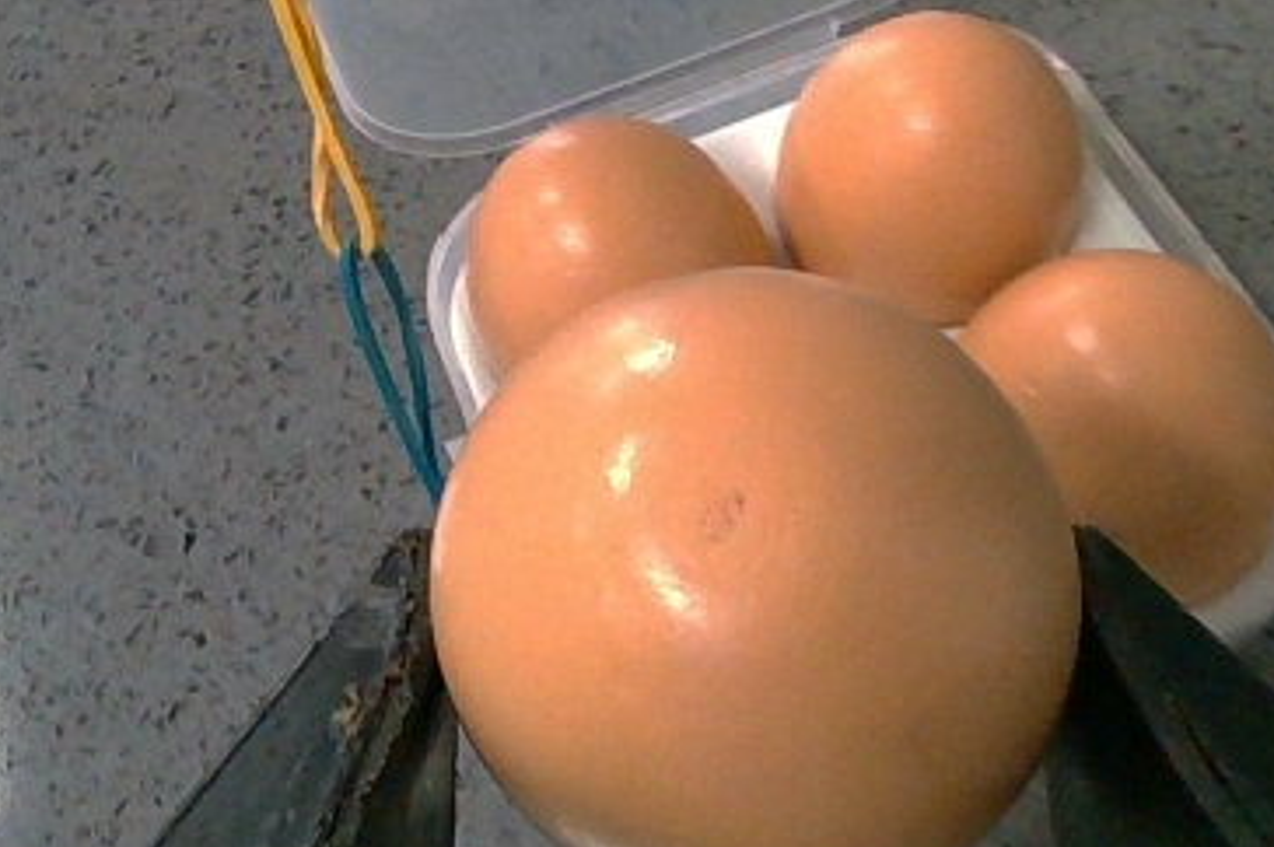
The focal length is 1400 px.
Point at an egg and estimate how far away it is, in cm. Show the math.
Position in the image: (754, 561)
Endpoints: (460, 465), (1055, 721)
Apparent span = √((1055 − 460)² + (721 − 465)²) = 648 px
Physical span ≈ 3.9 cm
Distance = focal length × physical span / apparent span = 1400 × 3.9 / 648 = 8.4 cm
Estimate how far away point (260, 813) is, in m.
0.070
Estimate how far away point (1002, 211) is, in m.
0.178
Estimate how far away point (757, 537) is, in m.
0.078
